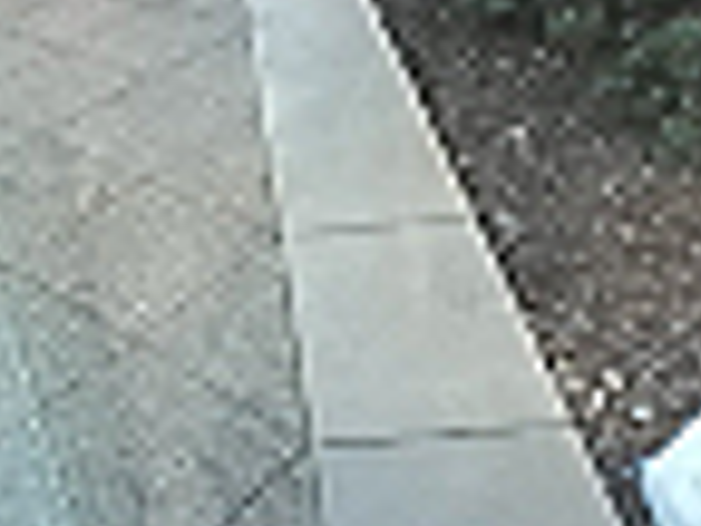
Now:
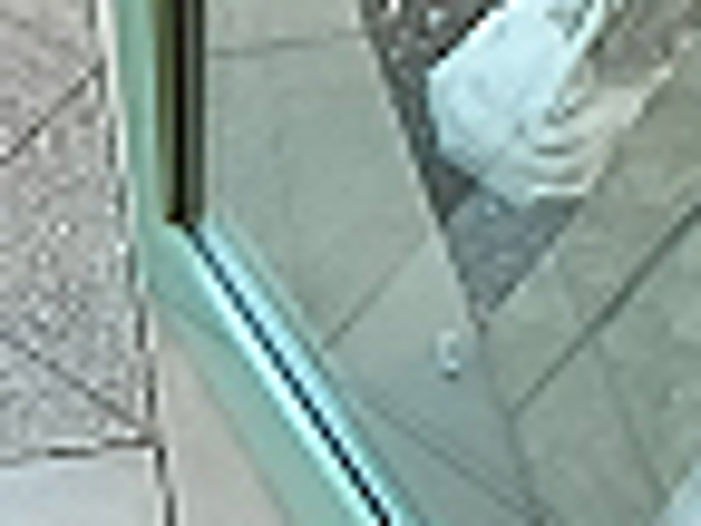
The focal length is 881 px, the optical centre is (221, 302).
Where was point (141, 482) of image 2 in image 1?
out of view
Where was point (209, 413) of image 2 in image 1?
out of view
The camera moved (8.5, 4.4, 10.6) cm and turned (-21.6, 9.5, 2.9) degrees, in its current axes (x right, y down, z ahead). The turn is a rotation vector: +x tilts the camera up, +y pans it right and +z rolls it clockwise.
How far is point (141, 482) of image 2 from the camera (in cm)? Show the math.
Match in image 1: out of view, so can't triangulate
Depth ~ 109.3 cm
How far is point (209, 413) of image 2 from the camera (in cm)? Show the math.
Match in image 1: out of view, so can't triangulate
Depth ~ 113.7 cm
